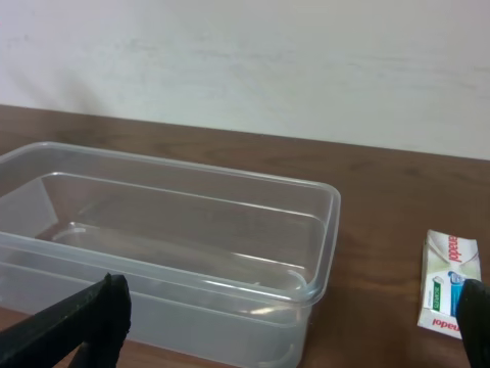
TCP lateral offset to the container near (215, 235) = left 8.2 centimetres
the container near (215, 235) observed depth = 34.8 centimetres
